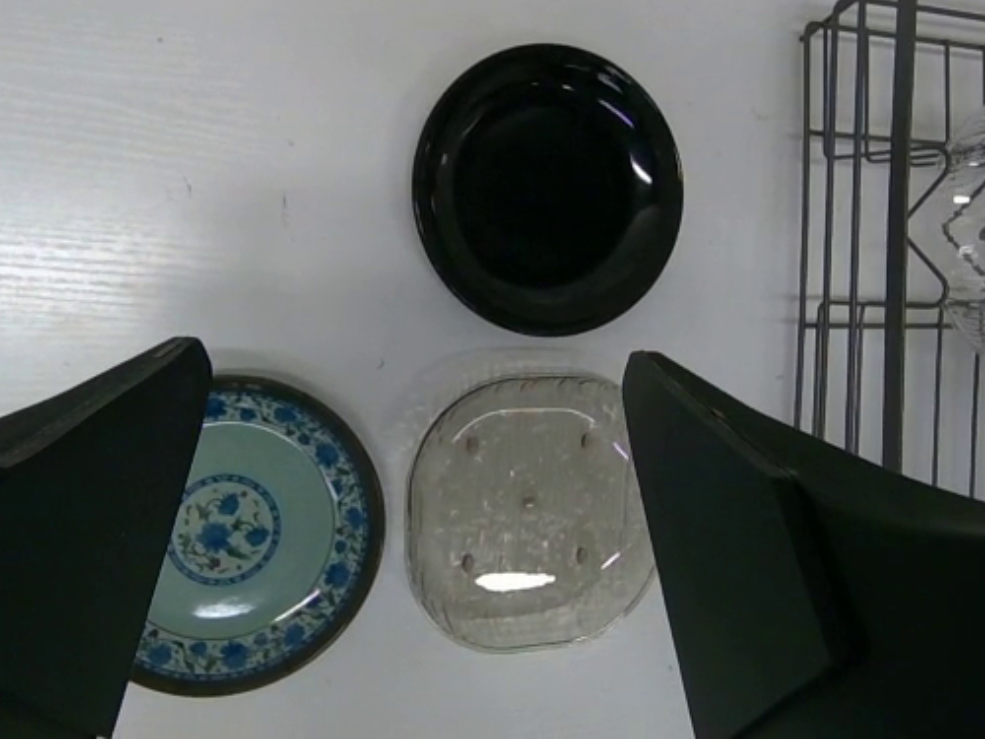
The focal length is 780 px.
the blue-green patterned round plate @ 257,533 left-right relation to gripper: left
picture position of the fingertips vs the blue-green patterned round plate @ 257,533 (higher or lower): higher
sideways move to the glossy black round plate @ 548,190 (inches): right 2.4
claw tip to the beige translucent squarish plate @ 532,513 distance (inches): 11.5
